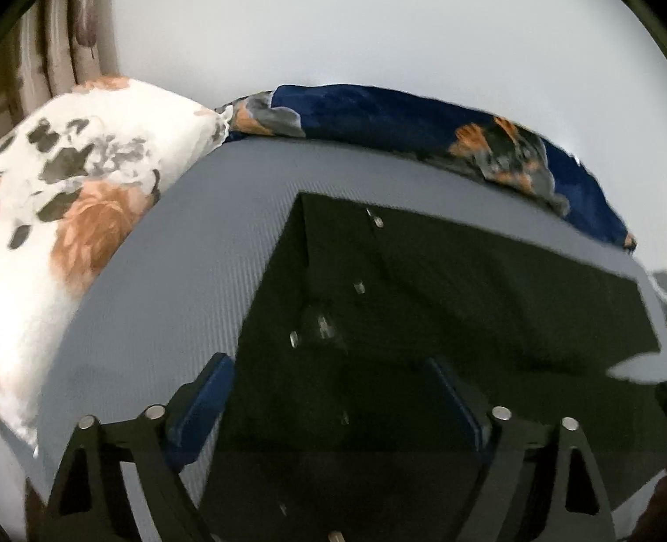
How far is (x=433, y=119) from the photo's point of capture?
0.367 m

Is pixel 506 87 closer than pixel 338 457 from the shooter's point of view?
No

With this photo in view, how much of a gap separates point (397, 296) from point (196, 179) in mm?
331

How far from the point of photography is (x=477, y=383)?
19.3 centimetres

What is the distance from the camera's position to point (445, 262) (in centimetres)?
27.3

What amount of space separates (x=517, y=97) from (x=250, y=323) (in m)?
0.586

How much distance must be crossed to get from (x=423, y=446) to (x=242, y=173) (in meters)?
0.398

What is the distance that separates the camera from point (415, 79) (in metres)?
0.394

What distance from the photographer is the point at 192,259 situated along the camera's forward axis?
26.2 centimetres

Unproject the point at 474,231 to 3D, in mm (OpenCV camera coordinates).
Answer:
(186, -53, 321)

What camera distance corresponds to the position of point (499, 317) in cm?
22.8

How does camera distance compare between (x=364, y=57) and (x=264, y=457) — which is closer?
(x=264, y=457)

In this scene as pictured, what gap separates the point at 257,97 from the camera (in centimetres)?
41.7

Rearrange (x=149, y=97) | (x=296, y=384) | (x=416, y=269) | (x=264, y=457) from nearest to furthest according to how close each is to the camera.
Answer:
(x=264, y=457)
(x=296, y=384)
(x=416, y=269)
(x=149, y=97)

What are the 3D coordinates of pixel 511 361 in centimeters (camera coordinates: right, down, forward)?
(16.7, 8.2, 20.1)

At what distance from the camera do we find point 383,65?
38.7 centimetres

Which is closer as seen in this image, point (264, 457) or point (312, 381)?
point (264, 457)

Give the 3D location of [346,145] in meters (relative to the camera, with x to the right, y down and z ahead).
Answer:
(0.023, -0.220, 0.439)

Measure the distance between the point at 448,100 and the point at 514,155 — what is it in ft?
0.531

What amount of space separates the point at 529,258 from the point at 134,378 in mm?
479

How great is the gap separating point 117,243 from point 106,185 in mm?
83

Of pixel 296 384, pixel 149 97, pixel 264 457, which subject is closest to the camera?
pixel 264 457

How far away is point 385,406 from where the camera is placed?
0.587 feet
